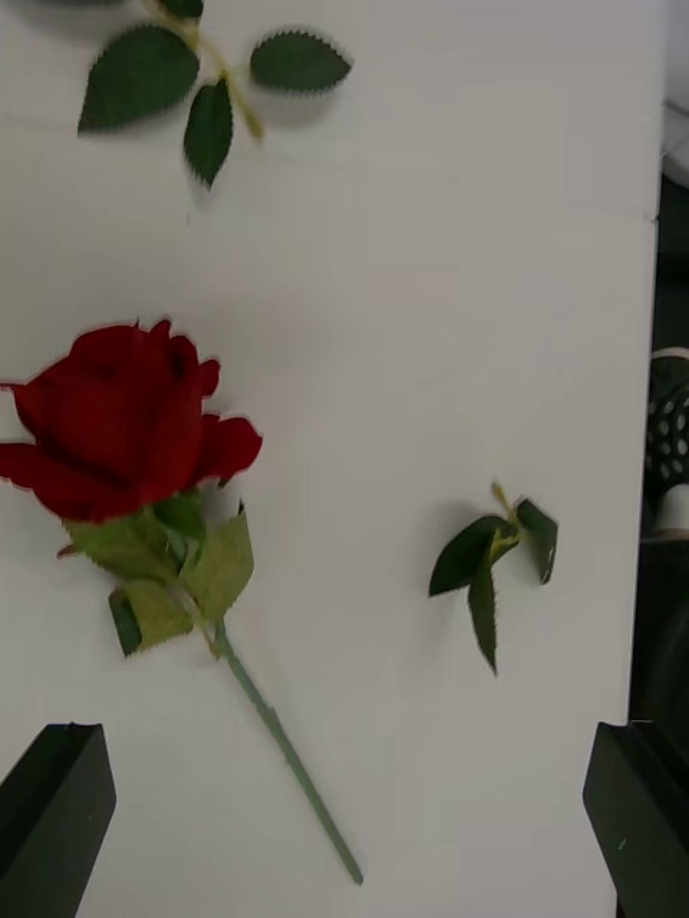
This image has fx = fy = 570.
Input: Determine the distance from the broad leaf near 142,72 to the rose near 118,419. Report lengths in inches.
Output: 6.0in
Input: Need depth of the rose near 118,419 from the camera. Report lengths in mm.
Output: 186mm
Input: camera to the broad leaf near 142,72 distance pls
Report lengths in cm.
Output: 23.0cm
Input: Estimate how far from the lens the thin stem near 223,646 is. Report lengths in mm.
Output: 269mm
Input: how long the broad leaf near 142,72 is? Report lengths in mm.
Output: 49mm
